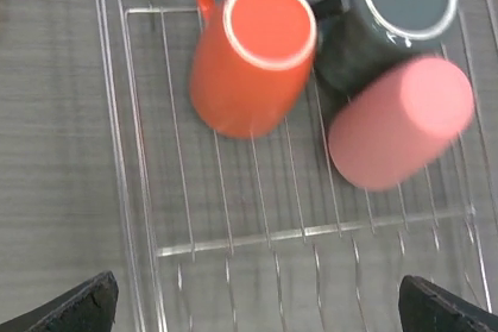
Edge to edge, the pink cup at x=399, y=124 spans 0.07 m.
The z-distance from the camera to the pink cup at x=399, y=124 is 0.30 m.
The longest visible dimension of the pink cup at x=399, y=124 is 0.12 m.
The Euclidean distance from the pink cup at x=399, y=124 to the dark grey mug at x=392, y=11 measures 0.08 m.
